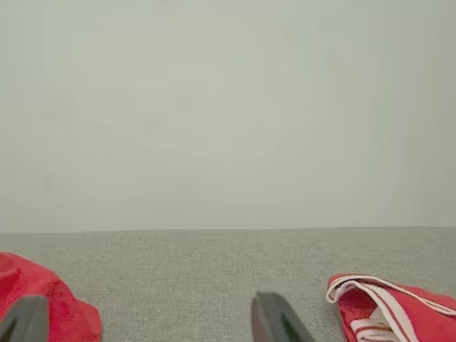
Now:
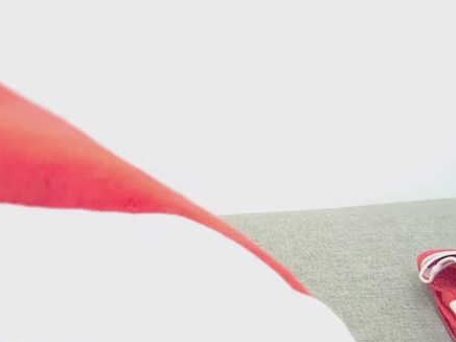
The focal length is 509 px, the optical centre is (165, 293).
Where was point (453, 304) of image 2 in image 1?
[353, 324]
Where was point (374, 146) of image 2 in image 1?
[313, 173]
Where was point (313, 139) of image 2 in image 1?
[256, 162]
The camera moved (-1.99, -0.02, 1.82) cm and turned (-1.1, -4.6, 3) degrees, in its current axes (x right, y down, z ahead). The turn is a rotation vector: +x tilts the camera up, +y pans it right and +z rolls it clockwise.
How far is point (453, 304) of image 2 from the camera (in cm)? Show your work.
Match in image 1: (353, 324)
Lens distortion: small
Corrected for the turn = (353, 324) rotated by (1.1, 4.6, -3) degrees = (402, 304)
Disparity in x = 402 - 453 = -51 px
Pixels from centre = 402 - 165 = 237 px
Depth = (focal length × move right - pixels from centre × move ahead) / disparity = (509 × (-1.99) - 237 × 1.82) / (-51) = (-1012.91 - 431.34) / (-51) = -1444.25 / (-51) = 28.3 cm
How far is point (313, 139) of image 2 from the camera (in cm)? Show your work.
Match in image 1: (256, 162)
Lens distortion: small
Corrected for the turn = (256, 162) rotated by (1.1, 4.6, -3) degrees = (292, 143)
Disparity in x = 292 - 313 = -21 px
Pixels from centre = 292 - 165 = 127 px
Depth = (focal length × move right - pixels from centre × move ahead) / disparity = (509 × (-1.99) - 127 × 1.82) / (-21) = (-1012.91 - 231.14) / (-21) = -1244.05 / (-21) = 59.2 cm
